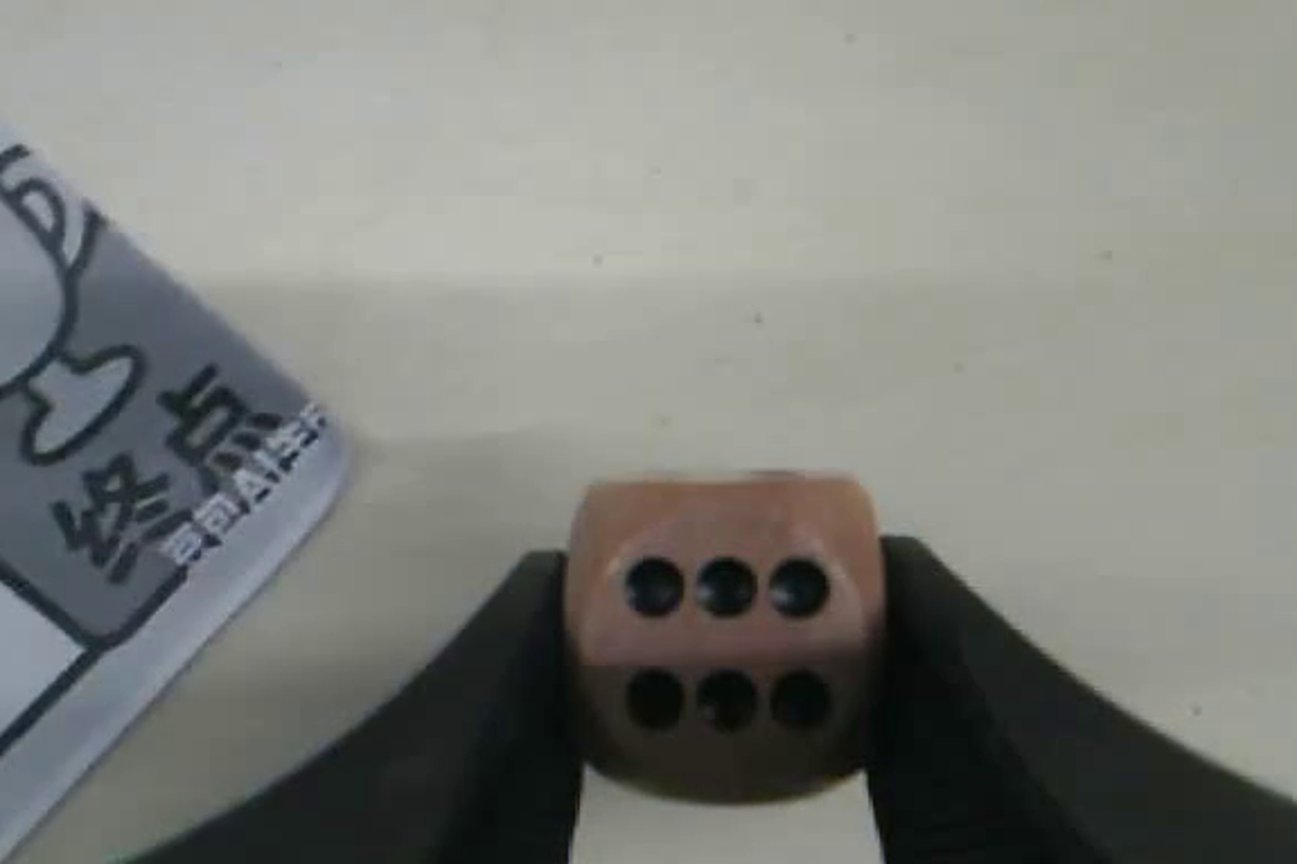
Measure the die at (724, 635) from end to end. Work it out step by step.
Real span ≈ 3.0 cm
Edges: (724, 479), (724, 799)
Apparent span = 799 - 479 = 320 px
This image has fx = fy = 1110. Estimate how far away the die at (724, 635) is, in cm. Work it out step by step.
Distance = focal length × real span / apparent span = 1110 × 3.0 / 320 = 10.4 cm
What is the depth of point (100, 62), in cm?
17.0
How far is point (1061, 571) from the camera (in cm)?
22.8
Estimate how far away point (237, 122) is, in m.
0.177
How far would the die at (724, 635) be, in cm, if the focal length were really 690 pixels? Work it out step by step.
Distance = focal length × real span / apparent span = 690 × 3.0 / 320 = 6.5 cm
